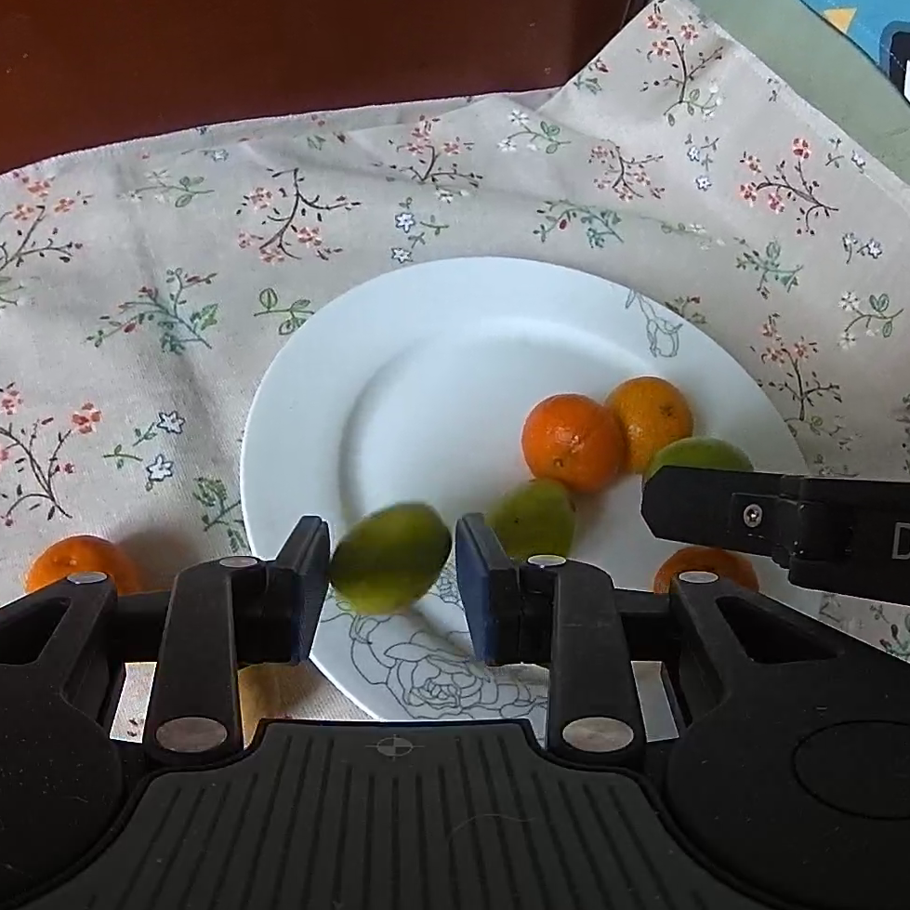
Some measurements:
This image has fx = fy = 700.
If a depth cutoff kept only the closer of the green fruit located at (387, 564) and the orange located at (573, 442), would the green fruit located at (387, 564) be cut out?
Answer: no
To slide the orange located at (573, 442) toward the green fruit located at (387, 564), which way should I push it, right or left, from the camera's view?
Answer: left
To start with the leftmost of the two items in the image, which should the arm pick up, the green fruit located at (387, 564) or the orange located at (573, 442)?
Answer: the green fruit
